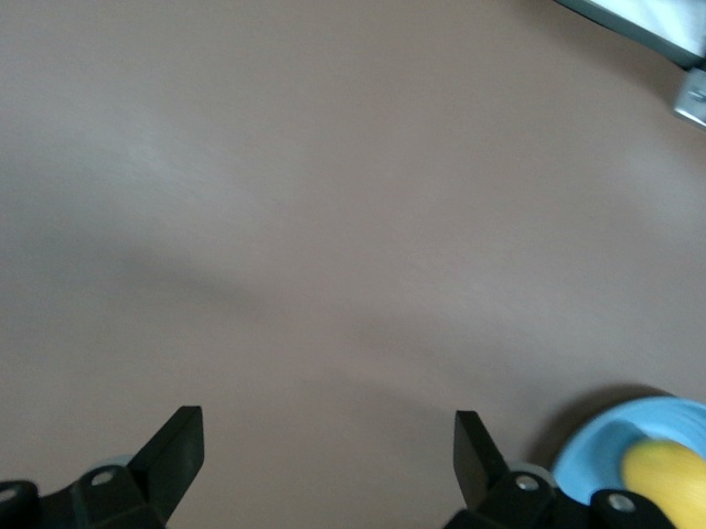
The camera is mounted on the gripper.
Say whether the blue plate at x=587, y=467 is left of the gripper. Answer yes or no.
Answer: no
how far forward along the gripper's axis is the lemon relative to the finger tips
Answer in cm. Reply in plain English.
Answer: Something like 14.9 cm.
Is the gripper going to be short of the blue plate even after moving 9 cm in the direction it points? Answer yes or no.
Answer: yes
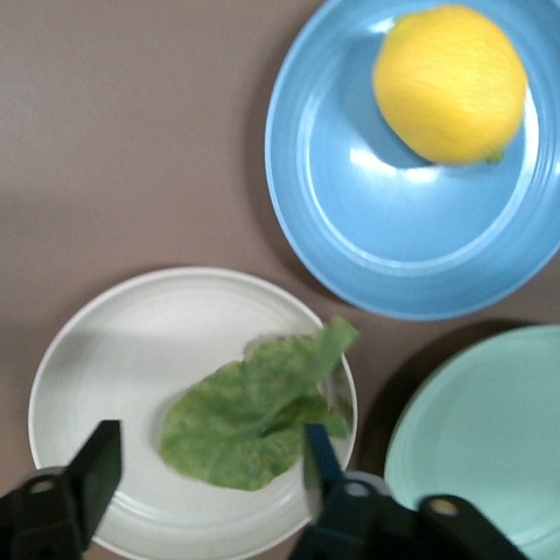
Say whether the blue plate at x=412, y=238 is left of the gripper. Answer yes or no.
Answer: no
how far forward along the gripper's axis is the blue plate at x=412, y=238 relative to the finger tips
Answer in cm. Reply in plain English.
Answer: Something like 12.2 cm.
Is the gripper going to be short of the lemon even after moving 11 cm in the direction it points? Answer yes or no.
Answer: no
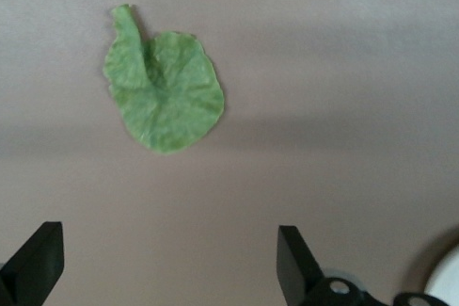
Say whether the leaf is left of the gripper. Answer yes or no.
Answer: yes
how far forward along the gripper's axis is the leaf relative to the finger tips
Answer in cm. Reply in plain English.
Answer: Something like 19.2 cm.
